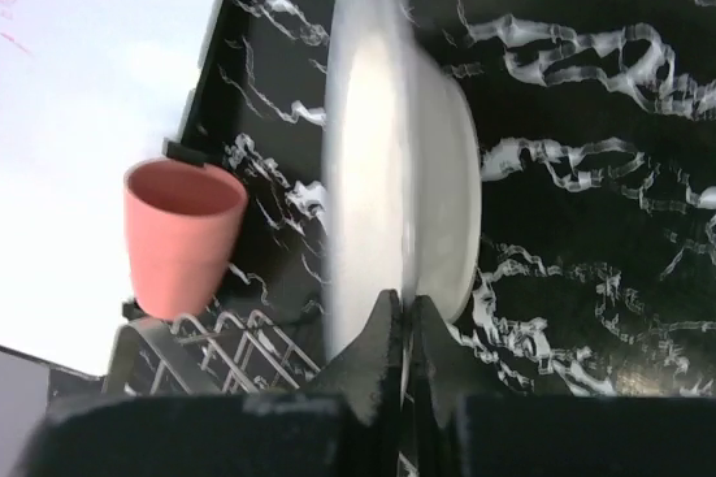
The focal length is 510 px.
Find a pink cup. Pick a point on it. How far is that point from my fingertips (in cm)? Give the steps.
Where the fingertips would meet: at (408, 307), depth ≈ 14.9 cm
Pink cup: at (182, 208), depth ≈ 35.2 cm
Forward = object depth − fingertip depth = 35.2 − 14.9 = 20.3 cm
Right of the fingertips ≈ -15.9 cm
Down from the fingertips ≈ -4.2 cm
Straight-line distance = √(forward² + right² + down²) = √(20.3² + (-15.9)² + (-4.2)²) = 26.1 cm
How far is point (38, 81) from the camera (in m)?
0.360
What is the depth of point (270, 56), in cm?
34.7
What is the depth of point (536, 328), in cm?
26.7
